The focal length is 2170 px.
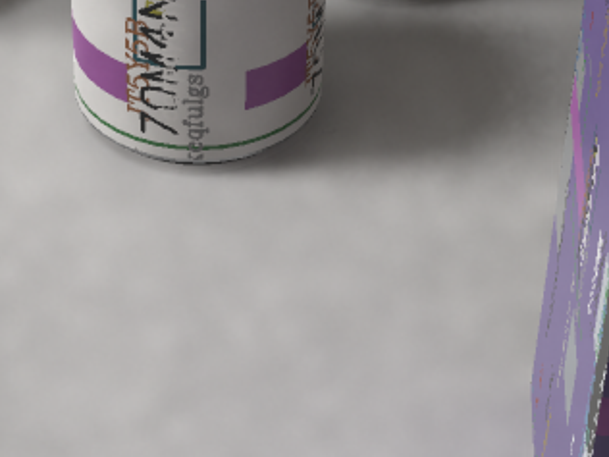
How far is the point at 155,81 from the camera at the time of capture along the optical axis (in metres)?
0.543

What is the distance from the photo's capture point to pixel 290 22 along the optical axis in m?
0.542

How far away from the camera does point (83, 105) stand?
0.569 m

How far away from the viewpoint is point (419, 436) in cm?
49.3
